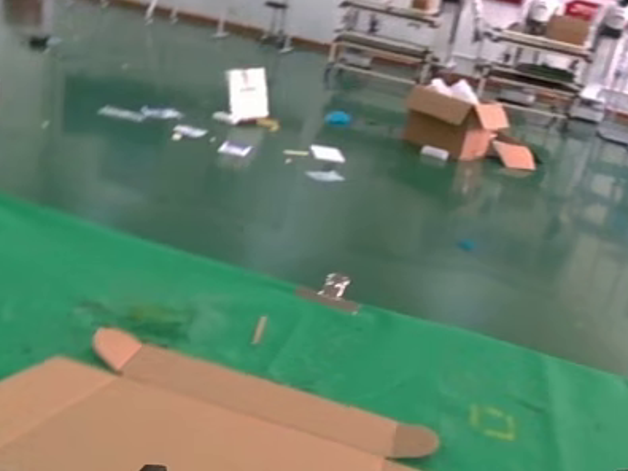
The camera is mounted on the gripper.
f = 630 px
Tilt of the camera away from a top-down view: 67°
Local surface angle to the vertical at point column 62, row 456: 72°
